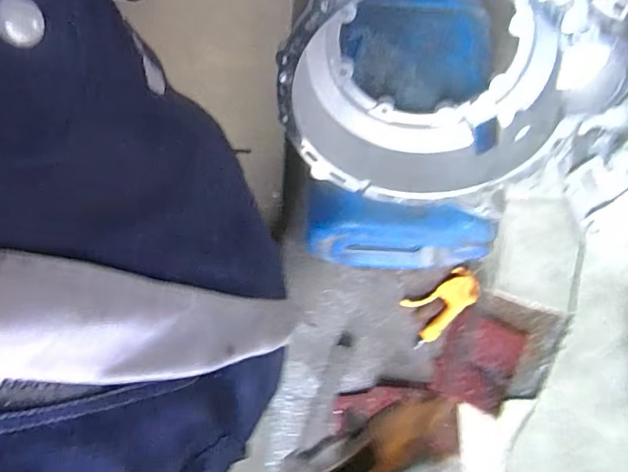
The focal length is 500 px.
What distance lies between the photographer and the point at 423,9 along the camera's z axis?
0.777m

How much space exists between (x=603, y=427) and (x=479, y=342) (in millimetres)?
234

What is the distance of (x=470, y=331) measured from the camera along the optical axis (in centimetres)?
88.3

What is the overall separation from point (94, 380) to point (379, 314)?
0.759 metres

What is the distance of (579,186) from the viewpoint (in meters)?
0.904

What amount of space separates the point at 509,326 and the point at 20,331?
87.9 cm

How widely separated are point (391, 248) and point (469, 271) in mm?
212

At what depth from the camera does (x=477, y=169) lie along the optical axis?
637 millimetres

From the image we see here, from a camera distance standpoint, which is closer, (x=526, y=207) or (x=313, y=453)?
(x=313, y=453)

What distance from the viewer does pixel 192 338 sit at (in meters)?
0.214

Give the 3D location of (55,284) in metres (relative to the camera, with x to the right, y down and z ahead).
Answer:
(-0.076, 0.014, 0.146)

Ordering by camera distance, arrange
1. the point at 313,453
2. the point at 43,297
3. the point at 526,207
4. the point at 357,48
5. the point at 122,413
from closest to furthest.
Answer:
the point at 43,297 → the point at 122,413 → the point at 313,453 → the point at 357,48 → the point at 526,207

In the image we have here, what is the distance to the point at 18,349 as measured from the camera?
14.2 centimetres

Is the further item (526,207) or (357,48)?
(526,207)

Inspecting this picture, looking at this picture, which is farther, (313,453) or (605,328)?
(605,328)

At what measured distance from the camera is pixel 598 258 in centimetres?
90.2

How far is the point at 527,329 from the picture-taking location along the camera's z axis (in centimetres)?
88.8

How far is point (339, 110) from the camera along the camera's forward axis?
2.194ft

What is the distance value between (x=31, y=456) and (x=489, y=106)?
652 millimetres

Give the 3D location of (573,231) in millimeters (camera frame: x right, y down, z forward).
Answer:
(480, -9, 915)

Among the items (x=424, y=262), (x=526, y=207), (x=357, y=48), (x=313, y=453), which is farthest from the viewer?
(x=526, y=207)

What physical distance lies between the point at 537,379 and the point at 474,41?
58.2 cm

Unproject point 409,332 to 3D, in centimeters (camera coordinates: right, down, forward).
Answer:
(17.1, 17.2, 88.3)
